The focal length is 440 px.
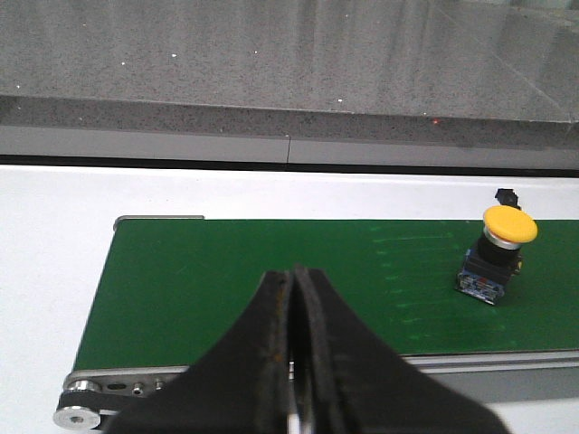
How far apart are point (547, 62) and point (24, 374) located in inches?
34.22

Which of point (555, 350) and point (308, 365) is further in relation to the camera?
point (555, 350)

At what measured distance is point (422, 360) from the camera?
1.049 ft

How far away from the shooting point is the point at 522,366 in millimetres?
336

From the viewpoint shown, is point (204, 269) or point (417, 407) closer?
point (417, 407)

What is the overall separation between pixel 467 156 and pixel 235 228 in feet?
1.25

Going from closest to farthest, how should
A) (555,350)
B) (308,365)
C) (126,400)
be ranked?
(308,365)
(126,400)
(555,350)

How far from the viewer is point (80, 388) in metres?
0.28

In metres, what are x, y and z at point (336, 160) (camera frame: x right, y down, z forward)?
(0.065, -0.051, 0.619)

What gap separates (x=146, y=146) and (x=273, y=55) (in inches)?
9.92

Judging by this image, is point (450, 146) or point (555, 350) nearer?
point (555, 350)

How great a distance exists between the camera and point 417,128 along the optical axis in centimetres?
58.4

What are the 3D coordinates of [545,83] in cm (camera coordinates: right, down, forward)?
(39.6, -17.6, 69.6)

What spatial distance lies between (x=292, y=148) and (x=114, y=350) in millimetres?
363

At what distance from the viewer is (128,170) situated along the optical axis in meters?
0.58

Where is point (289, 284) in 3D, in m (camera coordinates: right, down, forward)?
(0.000, 0.022, 0.111)

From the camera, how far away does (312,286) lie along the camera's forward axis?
10.7 centimetres

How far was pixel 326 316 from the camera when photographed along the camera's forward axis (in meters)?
0.09

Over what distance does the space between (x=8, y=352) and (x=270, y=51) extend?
1.738 feet

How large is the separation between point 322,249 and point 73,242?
0.27 metres

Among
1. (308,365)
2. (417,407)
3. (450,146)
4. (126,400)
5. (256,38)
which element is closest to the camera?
(417,407)

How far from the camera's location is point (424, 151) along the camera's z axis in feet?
2.03

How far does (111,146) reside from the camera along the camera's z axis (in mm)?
575
